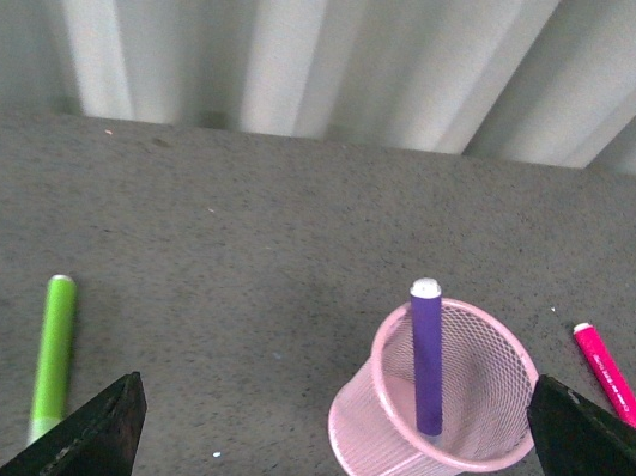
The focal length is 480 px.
Query: Of the two upright gridlines in a rule-of-thirds overlay, which one, left or right, is closer to the pink pen @ [623, 401]?
Result: right
Query: To get the pink pen @ [623, 401] more centred, should the arm rotate the camera a bit right?
Result: yes
Query: Hooking the purple pen @ [426, 292] and towing it rightward across the picture would take it which way, away from the centre or toward the centre?
Result: away from the centre
Query: In the OpenGL convention, where the camera looks down the negative z axis, which object has the more negative z value, the pink pen @ [623, 401] or the purple pen @ [426, 292]?
Result: the pink pen
